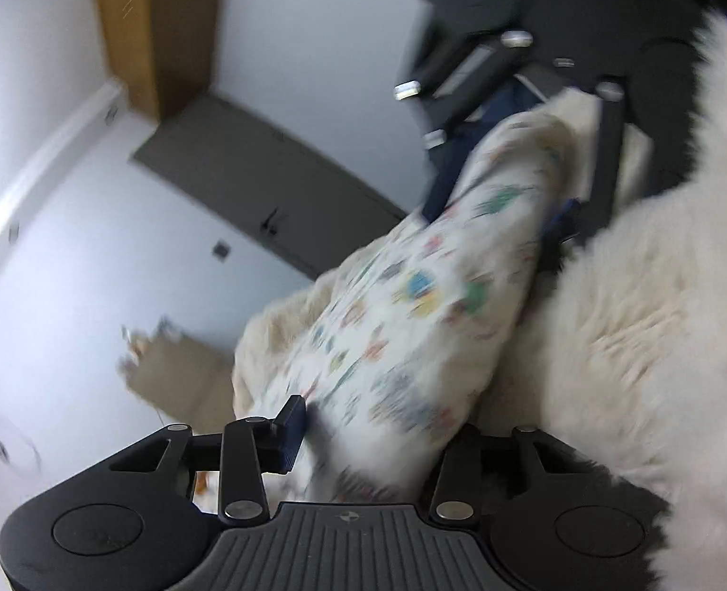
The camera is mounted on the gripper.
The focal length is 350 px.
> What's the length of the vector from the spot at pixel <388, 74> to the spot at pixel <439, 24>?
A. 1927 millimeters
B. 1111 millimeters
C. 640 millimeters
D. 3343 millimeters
A
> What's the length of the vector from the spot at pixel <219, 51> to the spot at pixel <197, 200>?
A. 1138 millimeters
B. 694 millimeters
A
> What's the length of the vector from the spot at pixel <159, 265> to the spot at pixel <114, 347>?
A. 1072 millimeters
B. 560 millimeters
B
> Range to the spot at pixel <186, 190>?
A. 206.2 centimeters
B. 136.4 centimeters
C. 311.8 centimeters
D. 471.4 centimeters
A
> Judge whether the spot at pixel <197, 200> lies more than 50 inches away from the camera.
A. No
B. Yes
B
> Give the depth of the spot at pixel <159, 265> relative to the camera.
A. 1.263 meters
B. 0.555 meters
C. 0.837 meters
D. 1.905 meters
D
